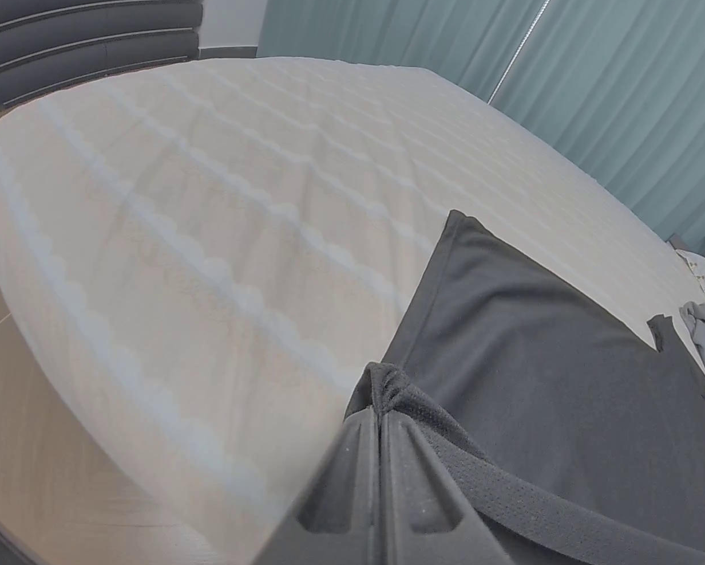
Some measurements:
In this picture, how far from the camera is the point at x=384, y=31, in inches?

53.5 in from the camera.

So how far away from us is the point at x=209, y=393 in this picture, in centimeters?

It's 14.3 cm away.

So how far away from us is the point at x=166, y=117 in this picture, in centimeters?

Estimated at 26.6 cm.

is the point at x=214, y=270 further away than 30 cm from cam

no

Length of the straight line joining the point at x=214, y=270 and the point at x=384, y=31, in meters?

It's about 1.854 m.

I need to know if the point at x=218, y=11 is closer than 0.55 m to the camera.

no

